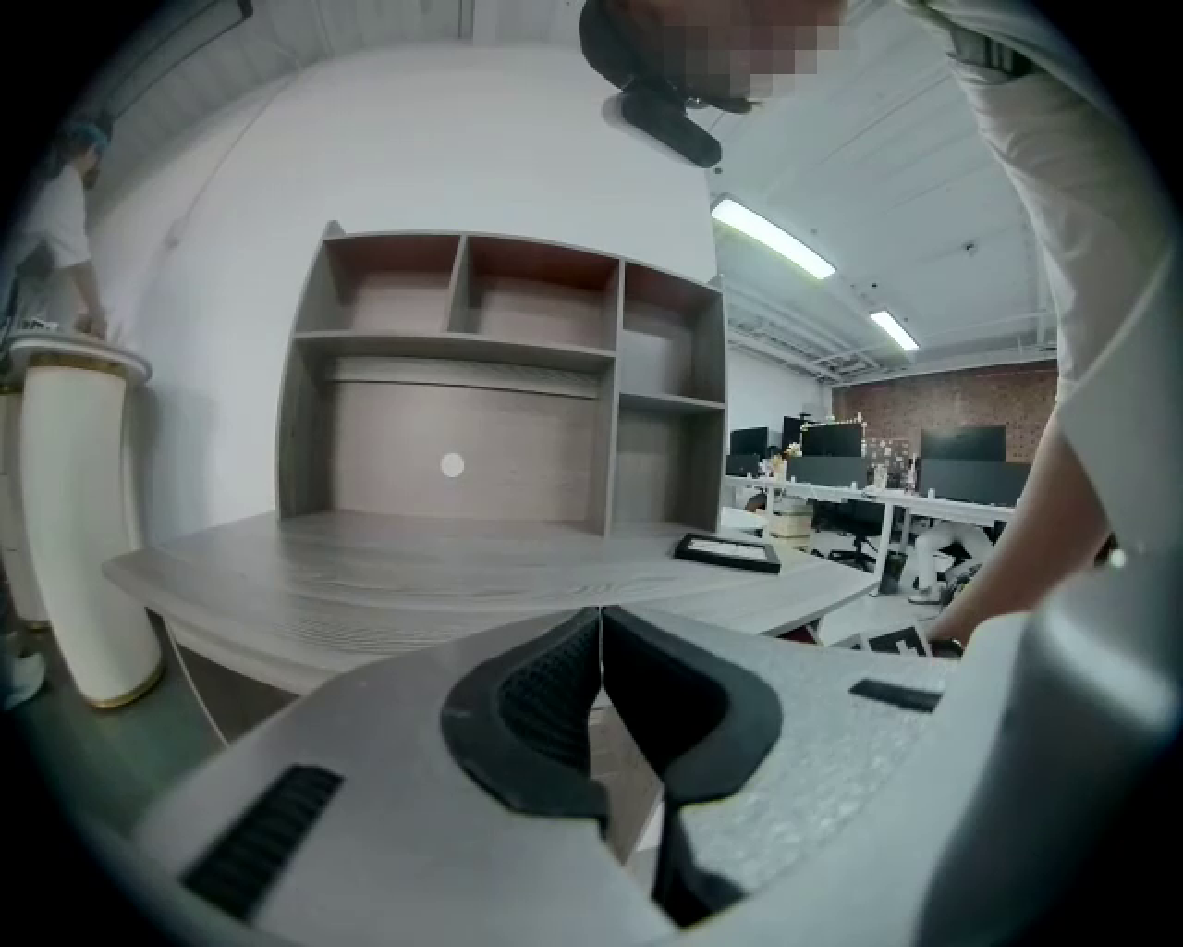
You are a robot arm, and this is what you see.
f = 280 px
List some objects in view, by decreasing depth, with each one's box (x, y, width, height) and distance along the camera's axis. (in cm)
- black computer monitor: [728, 427, 43, 30], 316.8 cm
- black computer monitor: [802, 424, 61, 33], 197.0 cm

